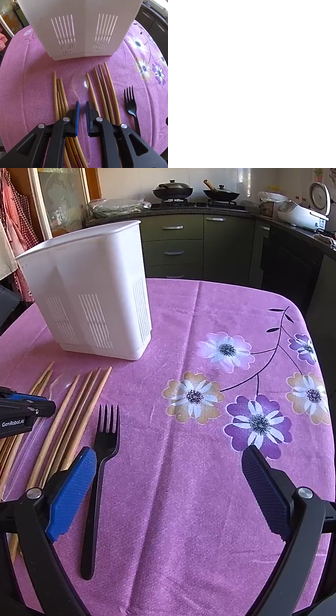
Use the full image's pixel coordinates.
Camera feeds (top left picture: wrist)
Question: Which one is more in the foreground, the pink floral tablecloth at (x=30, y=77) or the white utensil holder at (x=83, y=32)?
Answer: the white utensil holder

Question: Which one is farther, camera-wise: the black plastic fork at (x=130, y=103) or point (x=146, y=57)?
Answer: point (x=146, y=57)

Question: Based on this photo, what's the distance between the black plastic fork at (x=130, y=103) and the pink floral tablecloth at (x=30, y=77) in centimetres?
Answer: 20.6 cm

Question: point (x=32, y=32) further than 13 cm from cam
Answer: yep

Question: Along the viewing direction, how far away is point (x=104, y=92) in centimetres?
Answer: 13.4 cm

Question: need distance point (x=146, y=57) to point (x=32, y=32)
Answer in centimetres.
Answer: 37.2 cm

